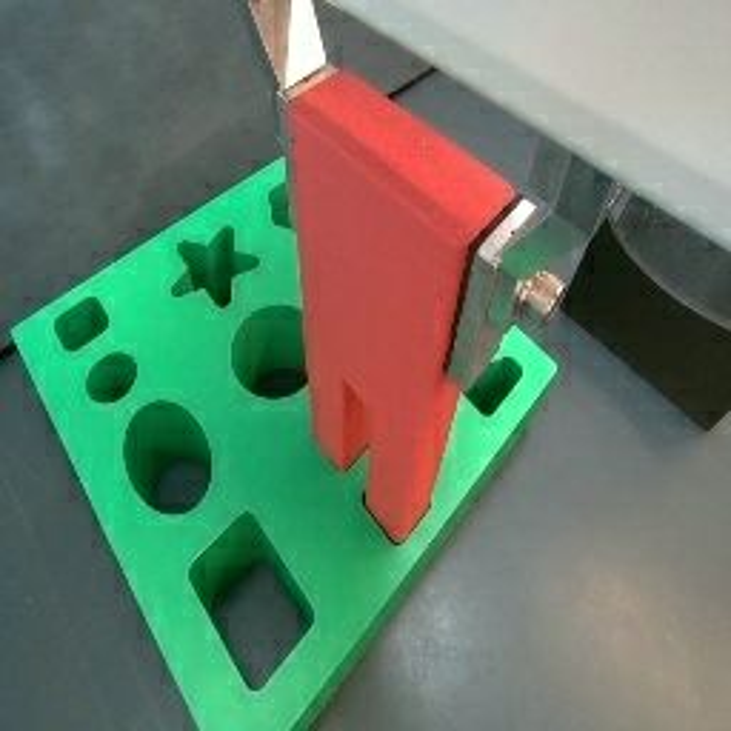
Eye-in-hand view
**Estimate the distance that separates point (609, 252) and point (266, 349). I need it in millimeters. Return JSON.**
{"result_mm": 239}

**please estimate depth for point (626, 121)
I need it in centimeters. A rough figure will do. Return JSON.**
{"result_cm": 6}

